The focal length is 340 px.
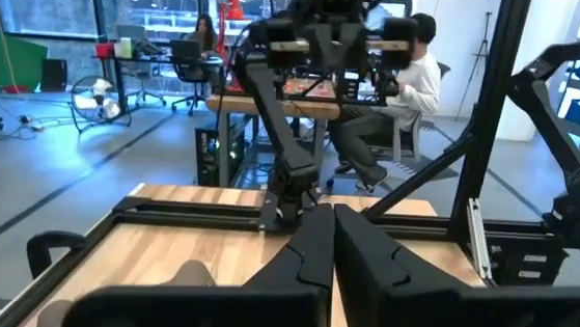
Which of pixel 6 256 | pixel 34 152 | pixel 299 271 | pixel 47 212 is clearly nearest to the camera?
pixel 299 271

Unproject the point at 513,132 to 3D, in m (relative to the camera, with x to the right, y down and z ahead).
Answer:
(2.958, -0.412, 4.299)

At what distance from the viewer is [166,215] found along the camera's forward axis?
74.3cm

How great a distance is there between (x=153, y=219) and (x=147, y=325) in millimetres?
752

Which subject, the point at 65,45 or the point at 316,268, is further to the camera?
the point at 65,45

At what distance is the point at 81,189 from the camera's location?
2659mm

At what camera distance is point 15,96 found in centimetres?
469.2

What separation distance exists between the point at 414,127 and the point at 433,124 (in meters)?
2.64

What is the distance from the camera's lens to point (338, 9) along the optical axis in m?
0.41

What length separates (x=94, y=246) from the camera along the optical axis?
2.124 feet

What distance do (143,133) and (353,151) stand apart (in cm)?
269.5

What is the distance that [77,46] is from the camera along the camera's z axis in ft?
15.89

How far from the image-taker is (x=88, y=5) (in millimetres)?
4671

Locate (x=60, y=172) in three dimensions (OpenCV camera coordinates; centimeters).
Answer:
(-194.3, 7.8, 291.0)

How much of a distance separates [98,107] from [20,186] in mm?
1636

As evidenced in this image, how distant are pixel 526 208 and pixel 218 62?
11.775 feet

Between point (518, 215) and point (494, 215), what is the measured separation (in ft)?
0.64

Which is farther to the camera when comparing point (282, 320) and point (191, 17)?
point (191, 17)

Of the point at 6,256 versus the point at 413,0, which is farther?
the point at 413,0

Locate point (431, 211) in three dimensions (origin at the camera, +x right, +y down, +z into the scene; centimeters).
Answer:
(34.7, 11.7, 81.2)

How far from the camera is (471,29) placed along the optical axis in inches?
162.63

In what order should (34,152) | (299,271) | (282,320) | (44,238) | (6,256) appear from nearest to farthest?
1. (282,320)
2. (299,271)
3. (44,238)
4. (6,256)
5. (34,152)

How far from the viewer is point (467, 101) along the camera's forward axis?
4563 millimetres
